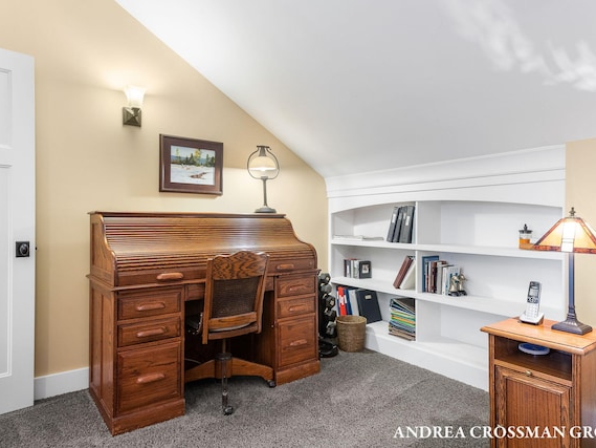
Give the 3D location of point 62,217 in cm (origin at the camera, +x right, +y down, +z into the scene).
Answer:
(-154, -4, 259)

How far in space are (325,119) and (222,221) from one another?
3.66ft

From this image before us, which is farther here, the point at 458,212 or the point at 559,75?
the point at 458,212

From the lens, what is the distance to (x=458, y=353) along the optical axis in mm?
2785

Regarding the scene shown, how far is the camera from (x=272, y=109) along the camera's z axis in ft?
10.5

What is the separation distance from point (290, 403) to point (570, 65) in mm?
2334

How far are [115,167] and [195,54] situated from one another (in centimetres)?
104

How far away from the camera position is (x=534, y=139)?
7.48 feet

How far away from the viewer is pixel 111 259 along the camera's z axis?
7.01 feet

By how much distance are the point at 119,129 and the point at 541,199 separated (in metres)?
2.82

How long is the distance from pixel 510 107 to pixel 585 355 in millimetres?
1327

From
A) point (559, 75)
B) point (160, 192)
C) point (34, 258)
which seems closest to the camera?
point (559, 75)

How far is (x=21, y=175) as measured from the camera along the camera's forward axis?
7.82ft

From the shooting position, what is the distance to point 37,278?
252 cm

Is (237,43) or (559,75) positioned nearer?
(559,75)

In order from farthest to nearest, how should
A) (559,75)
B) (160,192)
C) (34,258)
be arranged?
(160,192)
(34,258)
(559,75)

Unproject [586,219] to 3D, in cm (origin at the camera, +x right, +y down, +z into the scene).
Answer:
(159, -2, 213)

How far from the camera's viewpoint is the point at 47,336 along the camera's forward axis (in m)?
2.56

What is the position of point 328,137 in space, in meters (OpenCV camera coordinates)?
(0.25, -0.71, 3.22)

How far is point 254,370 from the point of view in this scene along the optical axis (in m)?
2.63

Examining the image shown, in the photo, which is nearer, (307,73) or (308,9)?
(308,9)

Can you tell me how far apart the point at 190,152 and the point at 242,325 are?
1447mm

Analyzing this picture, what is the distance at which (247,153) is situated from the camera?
11.1 ft
